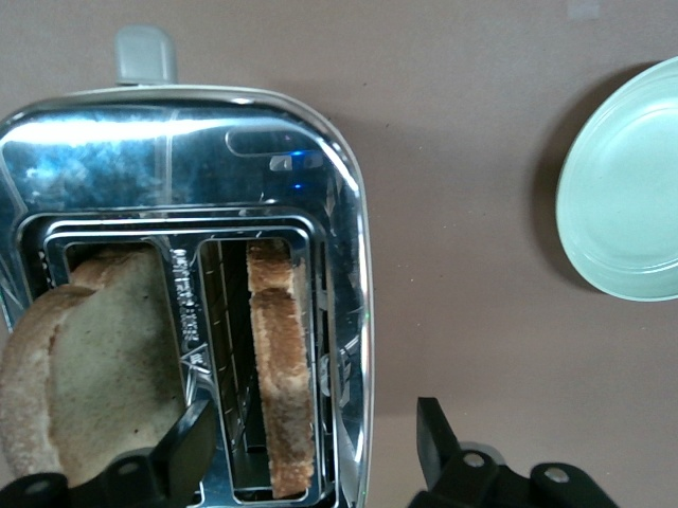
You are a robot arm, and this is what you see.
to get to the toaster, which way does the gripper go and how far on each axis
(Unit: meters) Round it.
0.04 metres left, then 0.09 metres up, then 0.01 metres back
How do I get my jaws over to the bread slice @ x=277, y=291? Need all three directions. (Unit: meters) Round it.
0.02 metres left, then 0.05 metres up, then 0.00 metres forward
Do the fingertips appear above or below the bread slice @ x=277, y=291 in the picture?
below
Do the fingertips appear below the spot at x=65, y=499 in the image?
no
